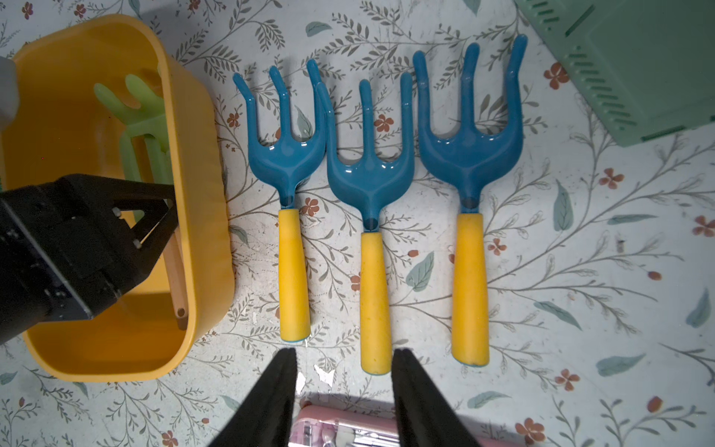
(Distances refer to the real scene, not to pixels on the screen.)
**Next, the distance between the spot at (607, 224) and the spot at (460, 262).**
11.0 cm

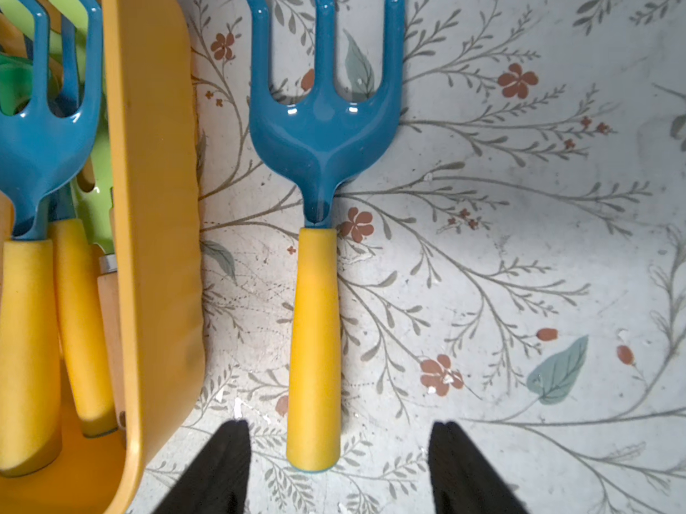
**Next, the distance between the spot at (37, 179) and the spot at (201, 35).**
10.2 cm

